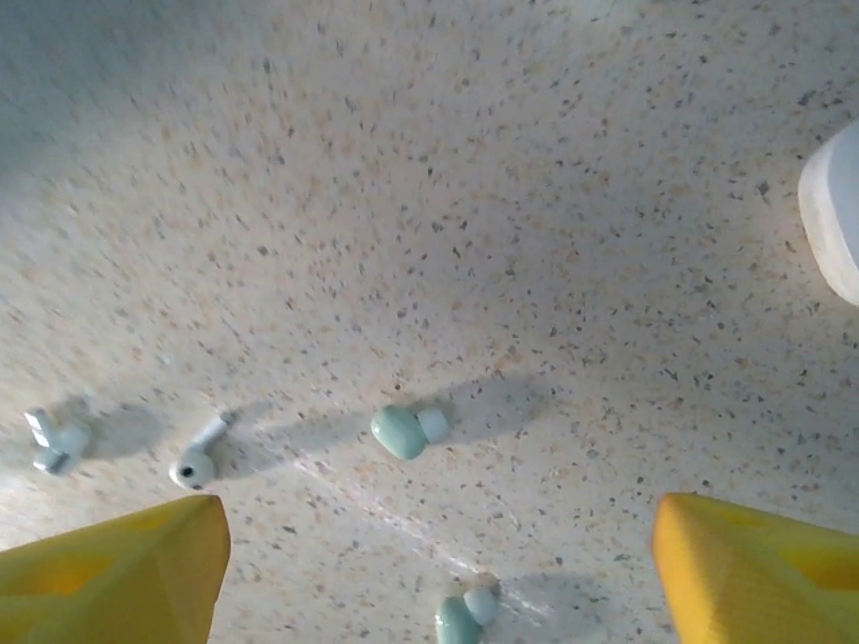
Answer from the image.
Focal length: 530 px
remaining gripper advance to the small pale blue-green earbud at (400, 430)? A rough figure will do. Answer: 8 centimetres
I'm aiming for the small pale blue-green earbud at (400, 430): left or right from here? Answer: left
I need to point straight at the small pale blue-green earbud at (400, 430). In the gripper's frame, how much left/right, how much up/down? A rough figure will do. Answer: left: 1 centimetre, then down: 4 centimetres
